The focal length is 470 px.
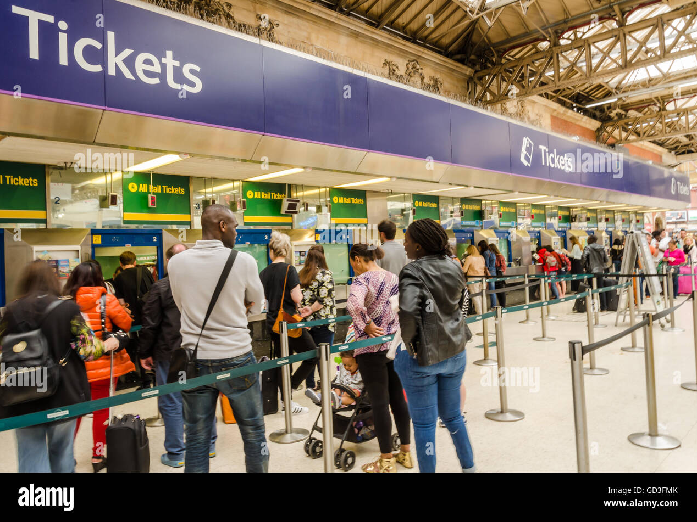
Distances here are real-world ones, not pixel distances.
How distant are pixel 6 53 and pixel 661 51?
11376mm

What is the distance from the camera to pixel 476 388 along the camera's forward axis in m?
4.75

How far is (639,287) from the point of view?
32.8 ft

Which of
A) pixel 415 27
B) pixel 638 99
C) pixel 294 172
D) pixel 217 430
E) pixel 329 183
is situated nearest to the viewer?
pixel 217 430

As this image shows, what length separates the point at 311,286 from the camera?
175 inches

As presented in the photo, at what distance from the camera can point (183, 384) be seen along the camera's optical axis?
2.13m

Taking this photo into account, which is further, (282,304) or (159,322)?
(282,304)

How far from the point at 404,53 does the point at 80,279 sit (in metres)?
9.37

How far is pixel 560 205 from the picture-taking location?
15.9 metres

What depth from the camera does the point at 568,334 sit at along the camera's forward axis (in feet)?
24.4

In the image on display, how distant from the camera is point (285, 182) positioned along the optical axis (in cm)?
753

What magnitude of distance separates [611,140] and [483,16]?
12.8 metres

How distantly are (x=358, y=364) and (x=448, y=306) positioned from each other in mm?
857

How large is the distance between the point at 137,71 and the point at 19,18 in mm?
930

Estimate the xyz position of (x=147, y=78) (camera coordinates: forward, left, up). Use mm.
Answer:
(4424, 1896, 1717)

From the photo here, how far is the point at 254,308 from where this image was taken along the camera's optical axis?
2.36 metres

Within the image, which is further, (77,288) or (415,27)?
(415,27)

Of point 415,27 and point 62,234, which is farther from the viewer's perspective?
point 415,27

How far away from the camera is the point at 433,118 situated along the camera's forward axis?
7.94 metres

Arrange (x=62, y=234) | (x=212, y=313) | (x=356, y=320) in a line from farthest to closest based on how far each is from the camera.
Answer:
(x=62, y=234)
(x=356, y=320)
(x=212, y=313)

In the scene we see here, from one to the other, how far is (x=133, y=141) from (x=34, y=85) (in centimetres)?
89

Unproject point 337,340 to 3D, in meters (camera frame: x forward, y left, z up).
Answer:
(7.98, 0.18, -1.34)

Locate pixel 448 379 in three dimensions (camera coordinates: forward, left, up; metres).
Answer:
(2.48, -0.53, -0.62)
